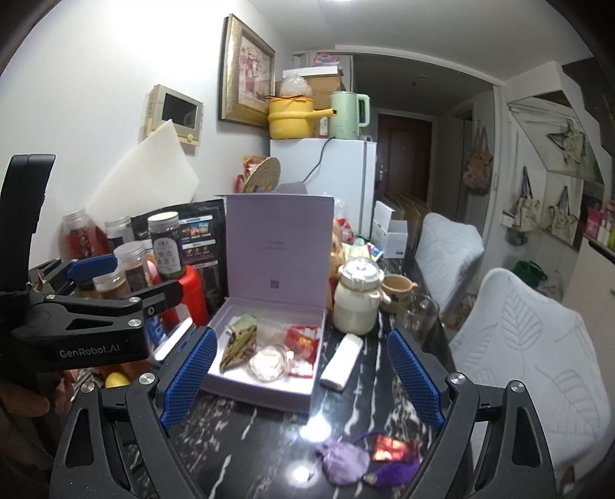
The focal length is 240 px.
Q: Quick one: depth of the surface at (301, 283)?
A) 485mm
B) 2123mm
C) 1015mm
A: A) 485mm
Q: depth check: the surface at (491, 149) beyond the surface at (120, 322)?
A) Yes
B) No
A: A) Yes
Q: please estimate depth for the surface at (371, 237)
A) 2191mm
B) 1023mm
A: B) 1023mm
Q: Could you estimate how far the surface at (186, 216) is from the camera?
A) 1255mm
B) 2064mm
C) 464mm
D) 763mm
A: C) 464mm
